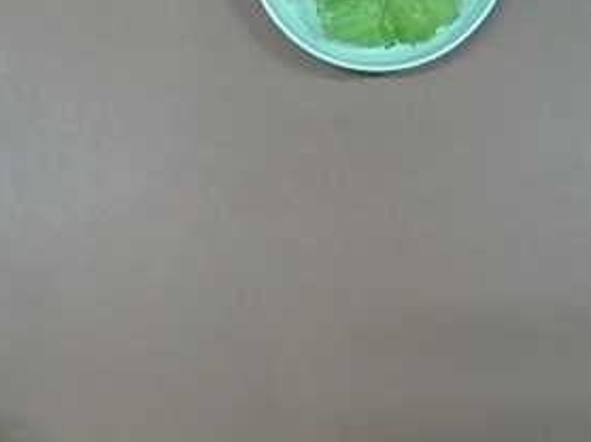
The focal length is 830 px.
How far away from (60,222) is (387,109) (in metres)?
0.271

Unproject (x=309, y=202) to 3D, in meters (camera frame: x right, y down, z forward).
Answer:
(0.010, -0.013, 0.658)

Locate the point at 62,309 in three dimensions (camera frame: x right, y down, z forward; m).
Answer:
(-0.187, 0.070, 0.647)

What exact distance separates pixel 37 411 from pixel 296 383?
8.36 inches

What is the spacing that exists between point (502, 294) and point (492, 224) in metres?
0.056

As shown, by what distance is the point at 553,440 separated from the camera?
667 millimetres

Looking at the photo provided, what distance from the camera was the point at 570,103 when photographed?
0.669 meters

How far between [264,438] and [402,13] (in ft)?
1.131

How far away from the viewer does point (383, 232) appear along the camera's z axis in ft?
2.168

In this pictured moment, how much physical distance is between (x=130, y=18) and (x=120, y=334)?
24.6 centimetres

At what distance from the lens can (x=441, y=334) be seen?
663 mm

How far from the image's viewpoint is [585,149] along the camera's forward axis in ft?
2.198

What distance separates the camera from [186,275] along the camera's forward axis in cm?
65.2

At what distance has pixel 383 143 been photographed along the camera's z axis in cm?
66.1

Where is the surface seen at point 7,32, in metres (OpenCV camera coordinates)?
(-0.223, -0.145, 0.646)

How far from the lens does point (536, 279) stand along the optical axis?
667mm

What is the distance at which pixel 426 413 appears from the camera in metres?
0.662

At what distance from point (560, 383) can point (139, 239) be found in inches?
14.06
